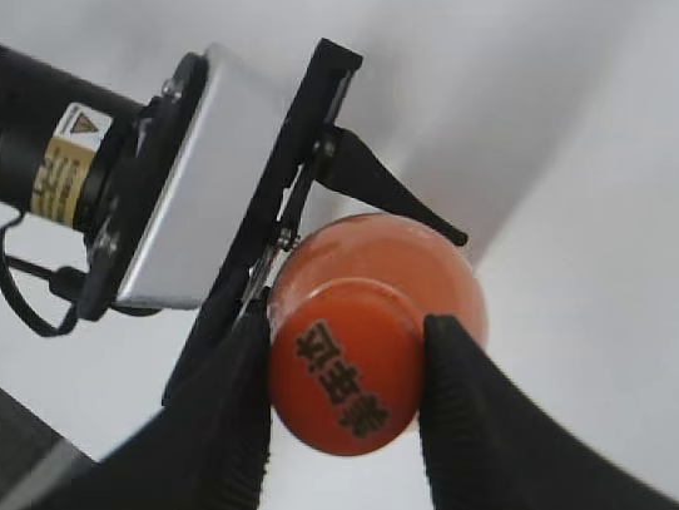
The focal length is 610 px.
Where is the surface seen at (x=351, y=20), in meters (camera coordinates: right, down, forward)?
(0.007, -0.131, 0.341)

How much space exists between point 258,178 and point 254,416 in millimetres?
84

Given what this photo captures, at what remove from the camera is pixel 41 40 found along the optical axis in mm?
372

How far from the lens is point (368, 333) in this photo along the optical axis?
0.348ft

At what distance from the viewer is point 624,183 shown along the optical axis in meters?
0.322

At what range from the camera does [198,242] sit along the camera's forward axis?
0.164 meters

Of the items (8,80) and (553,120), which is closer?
(8,80)

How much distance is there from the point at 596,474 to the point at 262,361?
5.5 centimetres

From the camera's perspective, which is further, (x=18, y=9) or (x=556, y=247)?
(x=18, y=9)

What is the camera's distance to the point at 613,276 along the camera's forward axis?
0.326 metres

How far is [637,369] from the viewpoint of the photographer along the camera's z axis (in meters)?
0.328

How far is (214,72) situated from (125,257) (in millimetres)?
53

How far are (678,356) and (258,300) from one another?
0.739ft

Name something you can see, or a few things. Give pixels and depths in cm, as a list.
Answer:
- cap (346, 382): 10.7 cm

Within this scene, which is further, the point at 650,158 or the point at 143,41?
the point at 143,41

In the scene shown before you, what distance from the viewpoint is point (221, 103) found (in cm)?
15.9

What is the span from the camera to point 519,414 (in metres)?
0.083

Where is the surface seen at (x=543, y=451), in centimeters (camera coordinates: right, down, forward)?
(2.5, 2.4, 7.5)
